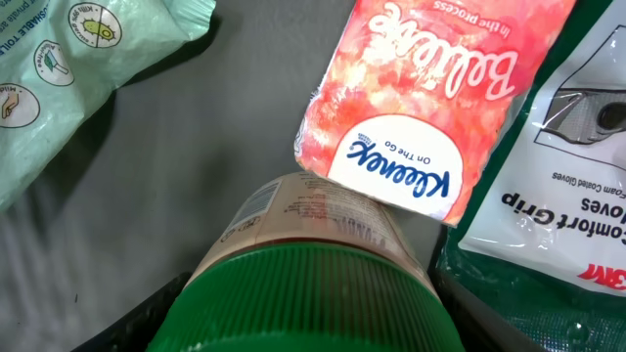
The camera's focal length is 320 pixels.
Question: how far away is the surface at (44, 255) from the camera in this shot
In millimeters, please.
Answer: Approx. 138 mm

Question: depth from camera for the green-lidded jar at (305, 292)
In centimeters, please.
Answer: Approx. 5.4 cm

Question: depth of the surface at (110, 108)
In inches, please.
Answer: Approx. 4.6 in

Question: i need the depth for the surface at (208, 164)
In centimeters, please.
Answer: Approx. 12.2 cm

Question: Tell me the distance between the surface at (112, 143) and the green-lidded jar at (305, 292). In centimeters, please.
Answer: Approx. 10.7 cm

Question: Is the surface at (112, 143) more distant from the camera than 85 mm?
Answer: Yes

